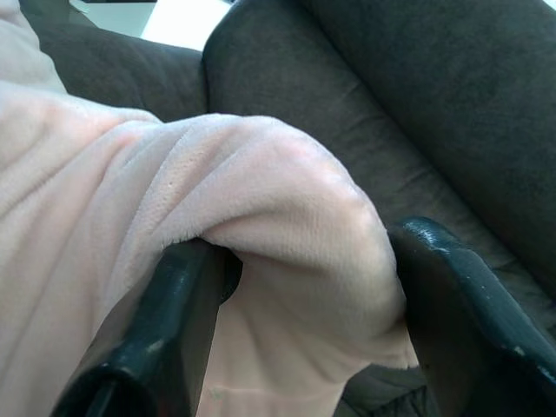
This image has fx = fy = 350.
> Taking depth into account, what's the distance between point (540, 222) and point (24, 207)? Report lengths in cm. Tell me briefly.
Straight-line distance, point (540, 222) to point (24, 207): 49 cm.
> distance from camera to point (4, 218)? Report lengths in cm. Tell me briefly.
Point (4, 218) sits 10 cm from the camera.
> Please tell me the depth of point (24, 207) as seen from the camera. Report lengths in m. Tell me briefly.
Point (24, 207) is at a depth of 0.11 m.
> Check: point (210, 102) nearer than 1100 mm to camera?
Yes
